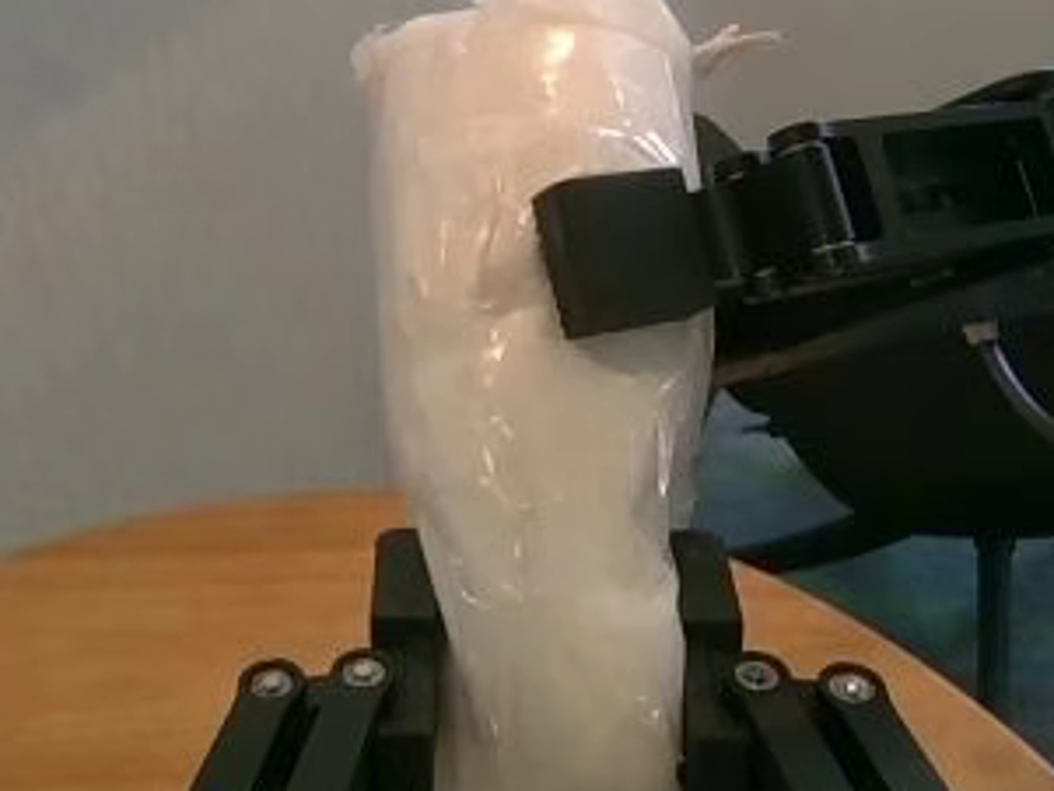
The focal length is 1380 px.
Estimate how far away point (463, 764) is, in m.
0.146
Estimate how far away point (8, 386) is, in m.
0.707
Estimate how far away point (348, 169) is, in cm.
100.9
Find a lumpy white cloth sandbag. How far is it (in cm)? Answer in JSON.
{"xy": [544, 446], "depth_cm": 14.7}
